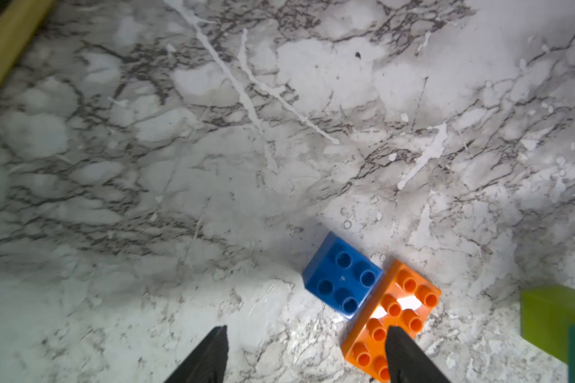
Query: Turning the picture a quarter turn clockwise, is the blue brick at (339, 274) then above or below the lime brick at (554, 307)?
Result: above
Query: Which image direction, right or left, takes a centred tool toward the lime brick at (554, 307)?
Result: right
